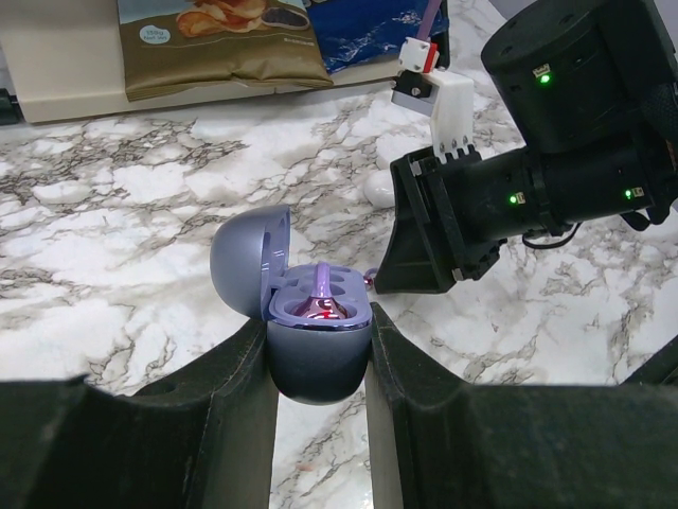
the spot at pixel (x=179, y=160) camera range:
38.2 cm
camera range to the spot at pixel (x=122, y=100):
37.0 cm
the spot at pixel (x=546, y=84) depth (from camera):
19.5 cm
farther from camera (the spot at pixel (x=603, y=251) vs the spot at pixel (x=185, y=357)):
the spot at pixel (x=603, y=251)
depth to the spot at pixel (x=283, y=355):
9.5 cm
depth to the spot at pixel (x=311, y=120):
45.8 cm
